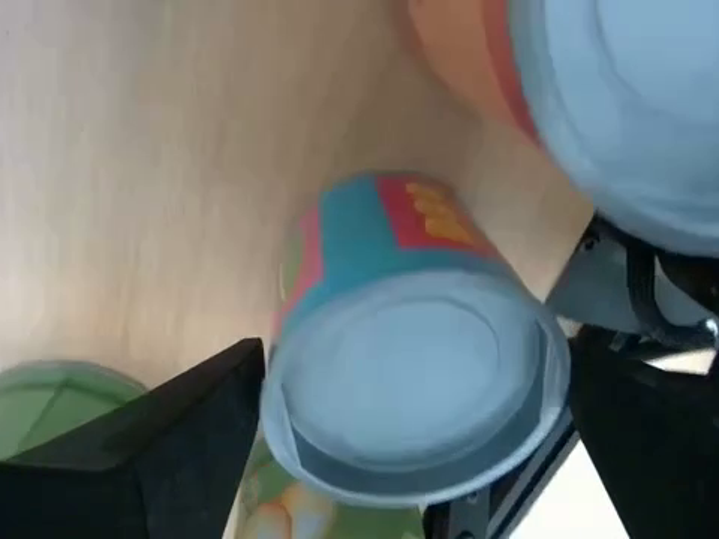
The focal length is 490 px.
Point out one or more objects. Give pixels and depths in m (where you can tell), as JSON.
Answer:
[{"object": "orange can", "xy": [677, 104]}, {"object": "green can", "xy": [33, 404], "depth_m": 0.140}]

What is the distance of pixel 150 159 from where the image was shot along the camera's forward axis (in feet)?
0.432

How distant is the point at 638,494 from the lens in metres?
0.080

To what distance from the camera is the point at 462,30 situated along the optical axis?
0.067 m

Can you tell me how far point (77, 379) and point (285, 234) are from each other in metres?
0.080

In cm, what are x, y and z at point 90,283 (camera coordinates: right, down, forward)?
(-8.1, 0.4, 14.8)

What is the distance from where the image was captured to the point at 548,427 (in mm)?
106

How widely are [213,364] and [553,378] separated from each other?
2.75 inches

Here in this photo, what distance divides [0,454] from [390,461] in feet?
0.319

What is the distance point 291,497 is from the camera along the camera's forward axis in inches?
6.02

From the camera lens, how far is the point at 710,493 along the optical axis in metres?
0.065

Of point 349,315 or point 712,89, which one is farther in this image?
point 349,315

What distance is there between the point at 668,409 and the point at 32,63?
0.152 meters

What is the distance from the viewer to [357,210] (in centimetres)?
11.7

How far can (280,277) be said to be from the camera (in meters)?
0.138

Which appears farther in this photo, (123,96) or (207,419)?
(123,96)

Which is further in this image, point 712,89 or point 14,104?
point 14,104

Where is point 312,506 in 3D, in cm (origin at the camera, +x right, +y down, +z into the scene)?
(-1.4, 7.3, 14.8)
